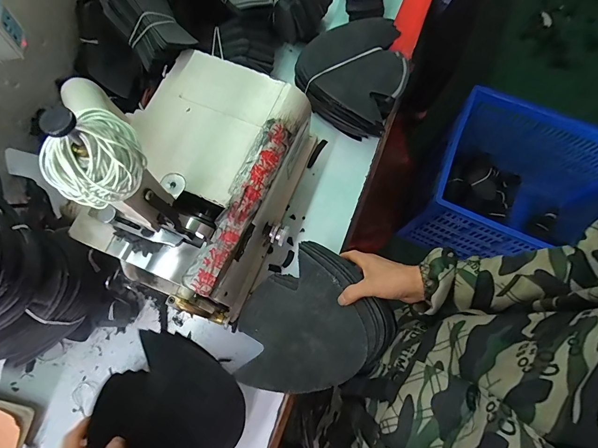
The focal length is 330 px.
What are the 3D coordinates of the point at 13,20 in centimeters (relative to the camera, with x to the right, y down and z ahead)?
(-35.9, -25.5, 41.3)

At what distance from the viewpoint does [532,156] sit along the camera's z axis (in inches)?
50.77

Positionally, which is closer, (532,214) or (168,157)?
(168,157)

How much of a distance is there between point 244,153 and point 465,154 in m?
1.165

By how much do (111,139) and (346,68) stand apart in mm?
491

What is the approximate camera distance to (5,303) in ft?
1.105

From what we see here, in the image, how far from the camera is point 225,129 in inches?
19.35

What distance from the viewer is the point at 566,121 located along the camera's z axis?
110.8 cm

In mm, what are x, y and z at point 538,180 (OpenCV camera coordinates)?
(932, -169, 1334)

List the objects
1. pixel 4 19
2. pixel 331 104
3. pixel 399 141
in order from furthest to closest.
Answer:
pixel 399 141 → pixel 331 104 → pixel 4 19

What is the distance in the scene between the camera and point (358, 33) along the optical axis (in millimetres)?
655

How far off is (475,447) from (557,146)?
1349mm

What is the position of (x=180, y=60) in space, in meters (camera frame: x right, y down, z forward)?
(-0.185, -0.254, 0.518)

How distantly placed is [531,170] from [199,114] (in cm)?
133.7

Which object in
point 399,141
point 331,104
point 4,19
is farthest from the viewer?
point 399,141

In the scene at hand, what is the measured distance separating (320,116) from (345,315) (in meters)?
0.387

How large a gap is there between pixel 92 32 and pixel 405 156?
3.739 ft

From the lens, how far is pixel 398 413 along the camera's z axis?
30.6cm

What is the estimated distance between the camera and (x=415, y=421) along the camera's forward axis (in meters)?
0.294

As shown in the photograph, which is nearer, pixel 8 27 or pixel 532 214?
pixel 8 27

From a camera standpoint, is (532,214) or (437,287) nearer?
(437,287)

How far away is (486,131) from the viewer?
1288mm

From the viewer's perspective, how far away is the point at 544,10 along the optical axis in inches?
68.89
